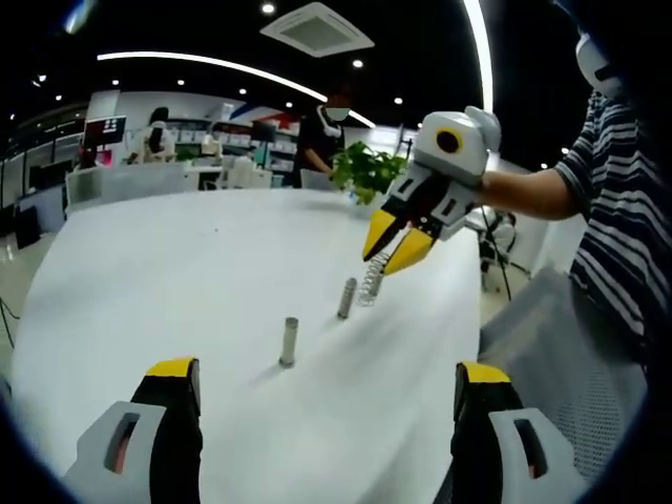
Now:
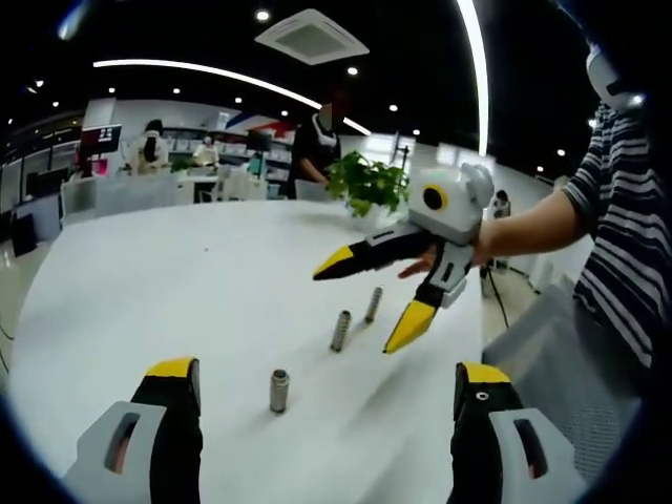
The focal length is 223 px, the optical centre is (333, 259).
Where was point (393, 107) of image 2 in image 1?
[398, 100]
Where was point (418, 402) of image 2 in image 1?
[419, 368]
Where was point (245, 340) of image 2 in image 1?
[256, 308]
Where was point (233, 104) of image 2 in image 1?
[237, 95]
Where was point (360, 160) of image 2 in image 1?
[365, 149]
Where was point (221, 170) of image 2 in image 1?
[225, 161]
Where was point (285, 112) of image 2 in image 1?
[289, 104]
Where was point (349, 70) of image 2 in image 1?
[354, 63]
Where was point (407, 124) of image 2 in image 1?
[412, 117]
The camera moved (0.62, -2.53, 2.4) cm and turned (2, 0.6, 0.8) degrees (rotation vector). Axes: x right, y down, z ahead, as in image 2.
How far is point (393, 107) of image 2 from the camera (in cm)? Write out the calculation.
Match in image 1: (398, 100)
Lens distortion: too large to triangulate
Estimated depth ≈ 364.5 cm
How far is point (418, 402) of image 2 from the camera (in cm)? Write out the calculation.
Match in image 1: (419, 368)
Lens distortion: too large to triangulate
Estimated depth ≈ 19.8 cm
